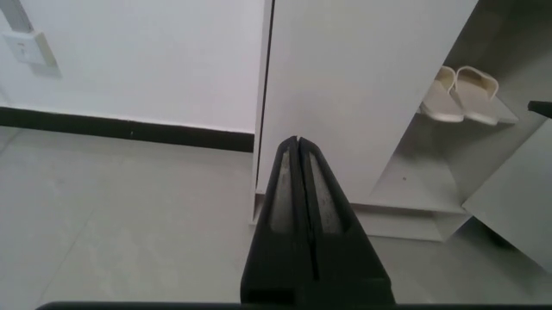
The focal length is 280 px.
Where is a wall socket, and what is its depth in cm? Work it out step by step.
Position in the image: (28, 44)
Edges: (29, 33), (29, 63)
Size in the image = 63 − 33 = 30 px
True size ≈ 6.3 cm
Distance from the camera = focal length × true size ÷ size in the image = 280 × 6.3 ÷ 30 = 58.8 cm
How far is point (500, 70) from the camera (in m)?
0.476
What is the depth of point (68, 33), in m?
0.550
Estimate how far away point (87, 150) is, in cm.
67.6
